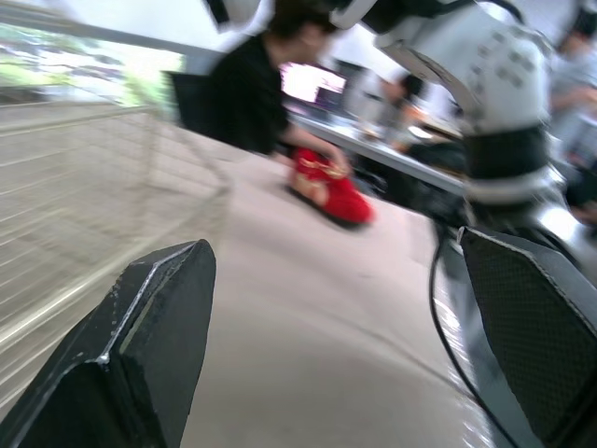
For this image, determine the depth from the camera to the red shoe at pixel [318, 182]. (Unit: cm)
Around 54.6 cm.
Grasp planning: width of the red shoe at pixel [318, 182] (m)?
Probably around 0.068 m.
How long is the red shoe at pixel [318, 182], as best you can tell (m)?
around 0.140 m
